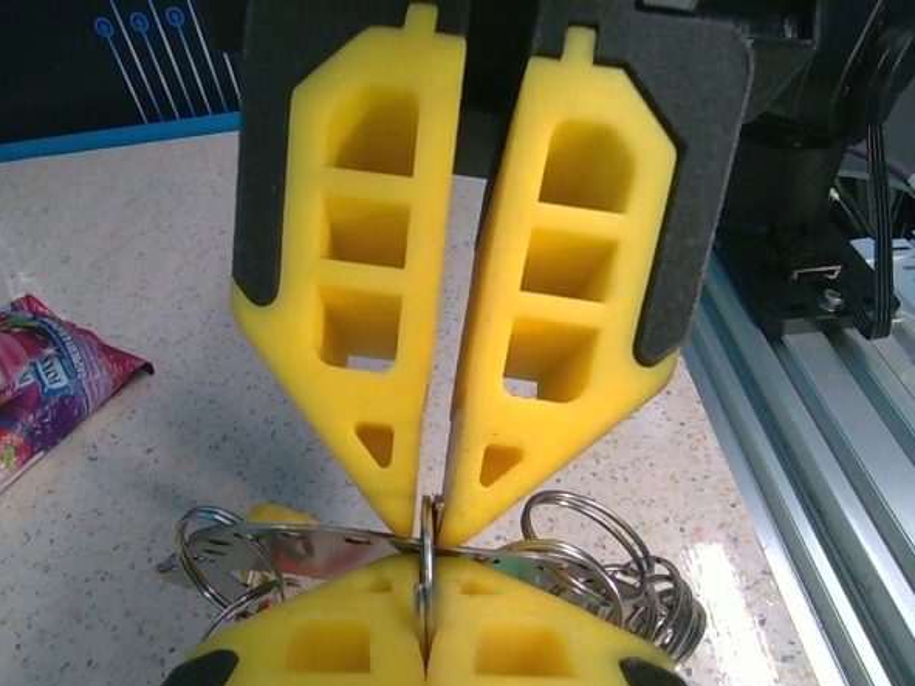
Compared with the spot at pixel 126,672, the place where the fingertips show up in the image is higher.
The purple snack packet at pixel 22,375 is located 33.1 centimeters from the end effector's fingertips.
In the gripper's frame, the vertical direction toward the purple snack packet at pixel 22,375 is down.
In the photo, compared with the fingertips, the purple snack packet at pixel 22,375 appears higher.
